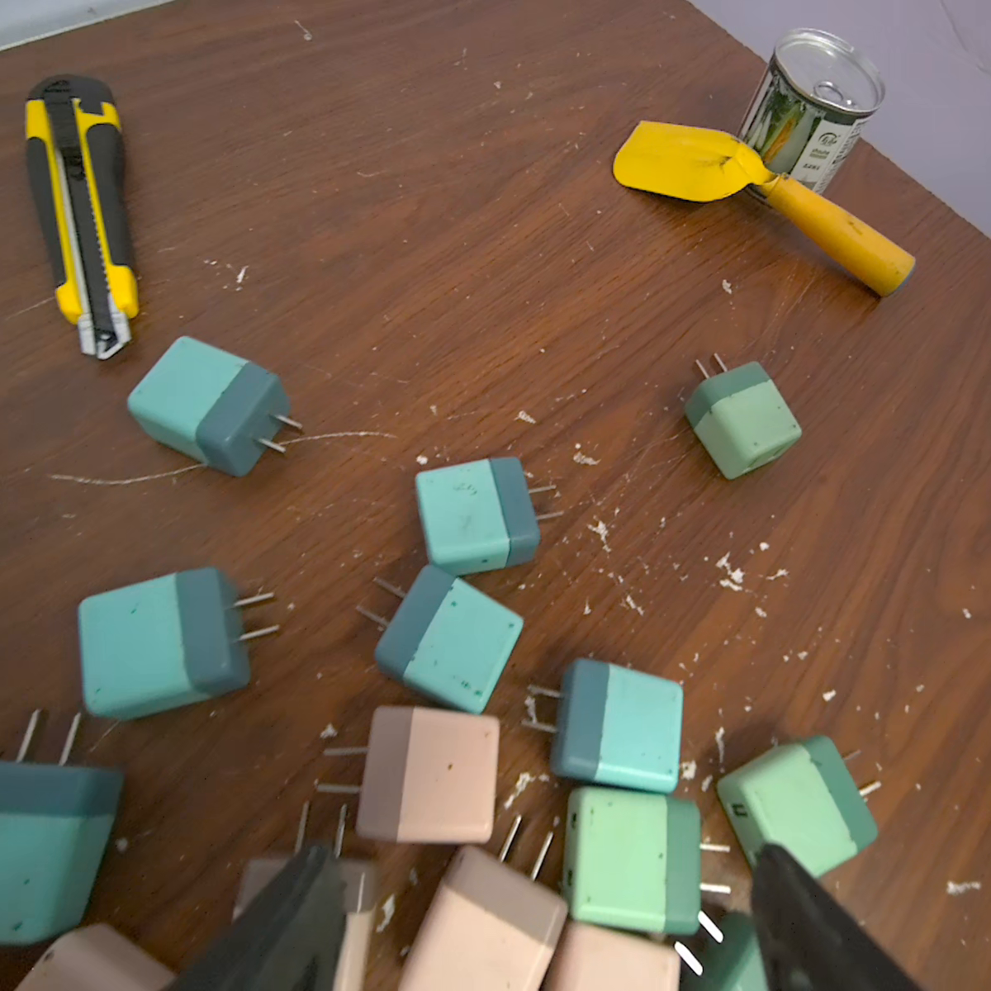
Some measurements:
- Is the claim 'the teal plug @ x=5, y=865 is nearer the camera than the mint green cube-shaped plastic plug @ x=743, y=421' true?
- Yes.
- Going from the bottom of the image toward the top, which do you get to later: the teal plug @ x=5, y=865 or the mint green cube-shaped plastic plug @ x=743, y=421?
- The mint green cube-shaped plastic plug.
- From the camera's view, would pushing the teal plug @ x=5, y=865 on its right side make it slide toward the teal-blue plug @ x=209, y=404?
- No.
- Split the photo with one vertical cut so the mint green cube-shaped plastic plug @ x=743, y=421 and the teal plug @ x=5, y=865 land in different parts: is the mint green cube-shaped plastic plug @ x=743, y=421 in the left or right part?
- Right.
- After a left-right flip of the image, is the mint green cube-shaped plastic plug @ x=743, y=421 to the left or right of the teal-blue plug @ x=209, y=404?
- Left.
